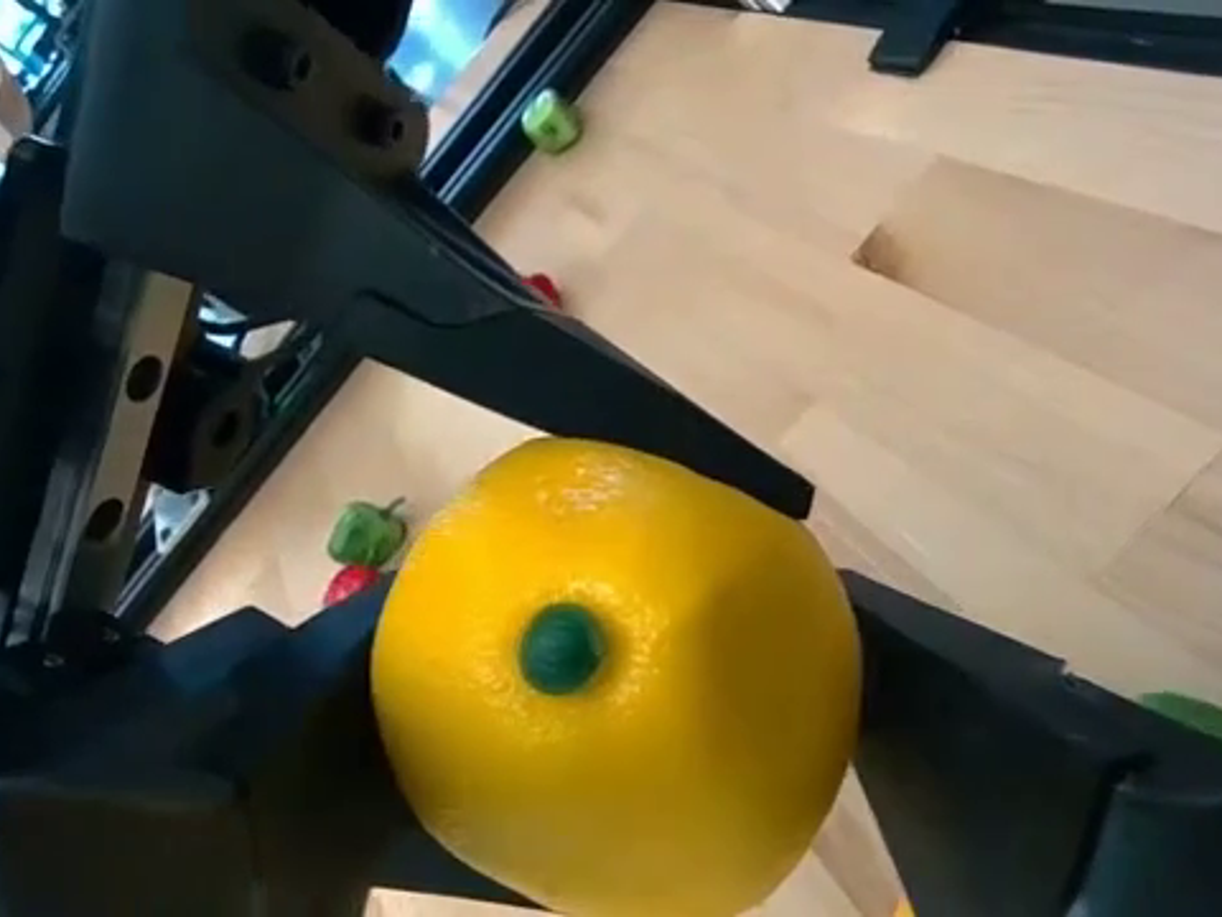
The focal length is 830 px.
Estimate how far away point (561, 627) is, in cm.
6.7
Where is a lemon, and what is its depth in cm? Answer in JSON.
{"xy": [609, 673], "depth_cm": 6.7}
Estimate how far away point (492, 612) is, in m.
0.071
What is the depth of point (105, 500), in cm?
11.5
